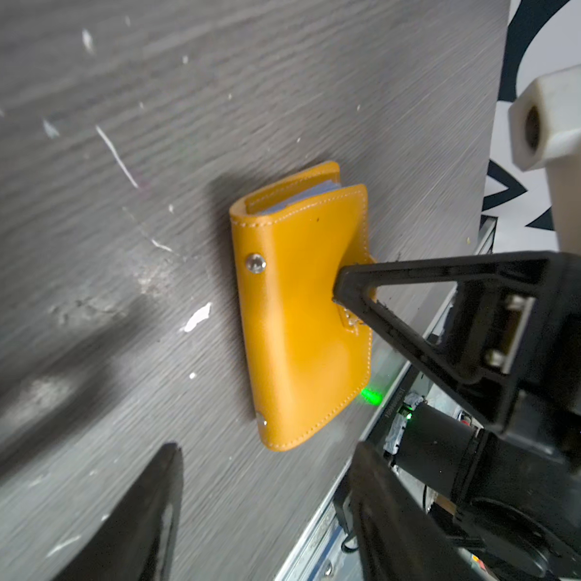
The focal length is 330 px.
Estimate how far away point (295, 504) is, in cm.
22.1
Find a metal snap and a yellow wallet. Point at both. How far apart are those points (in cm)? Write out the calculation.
Metal snap: pixel (256, 263), depth ≈ 11.2 cm
Yellow wallet: pixel (301, 311), depth ≈ 13.1 cm
Offset in the image plane ≈ 2.5 cm
Depth offset = 13.1 − 11.2 = 1.9 cm
Straight-line distance = √(offset in the image plane² + depth offset²) = √(2.5² + 1.9²) = 3.1 cm
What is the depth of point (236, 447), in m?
0.158
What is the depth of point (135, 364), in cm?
10.6
